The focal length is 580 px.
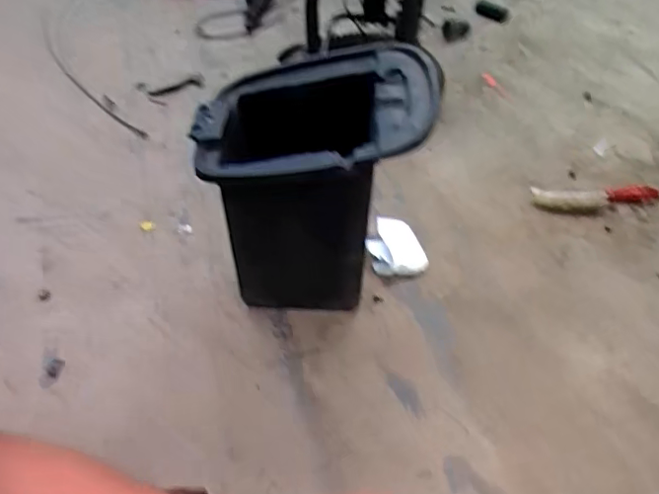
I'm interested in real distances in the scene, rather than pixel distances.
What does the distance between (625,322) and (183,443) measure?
64.6cm

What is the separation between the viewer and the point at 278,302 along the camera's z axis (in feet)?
2.740

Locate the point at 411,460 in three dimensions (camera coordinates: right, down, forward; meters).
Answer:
(0.101, 0.262, 0.710)

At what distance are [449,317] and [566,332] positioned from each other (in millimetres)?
170

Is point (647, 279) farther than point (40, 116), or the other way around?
point (40, 116)

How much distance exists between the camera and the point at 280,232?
708 millimetres

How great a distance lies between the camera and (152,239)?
37.14 inches

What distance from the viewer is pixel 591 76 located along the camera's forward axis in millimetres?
1246

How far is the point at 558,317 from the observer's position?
2.830 feet

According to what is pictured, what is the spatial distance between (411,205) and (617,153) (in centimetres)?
42.6

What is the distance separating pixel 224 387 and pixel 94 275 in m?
0.292

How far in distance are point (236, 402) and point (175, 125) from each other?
1.826 ft

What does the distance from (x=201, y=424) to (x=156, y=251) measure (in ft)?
0.994

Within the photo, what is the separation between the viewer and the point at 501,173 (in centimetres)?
104.2

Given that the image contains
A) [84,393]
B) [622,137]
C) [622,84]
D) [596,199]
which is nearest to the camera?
[84,393]

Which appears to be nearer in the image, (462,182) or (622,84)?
(462,182)

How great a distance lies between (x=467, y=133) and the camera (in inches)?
42.36

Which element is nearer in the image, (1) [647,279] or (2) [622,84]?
(1) [647,279]

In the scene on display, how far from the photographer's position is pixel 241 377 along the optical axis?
80.2 centimetres

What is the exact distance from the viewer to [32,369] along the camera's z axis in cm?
79.7

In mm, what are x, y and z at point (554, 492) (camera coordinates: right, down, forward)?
(270, 293, 691)

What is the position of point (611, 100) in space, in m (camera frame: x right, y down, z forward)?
(0.609, -0.317, 1.250)

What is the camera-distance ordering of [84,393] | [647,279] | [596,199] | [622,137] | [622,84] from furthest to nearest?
1. [622,84]
2. [622,137]
3. [596,199]
4. [647,279]
5. [84,393]
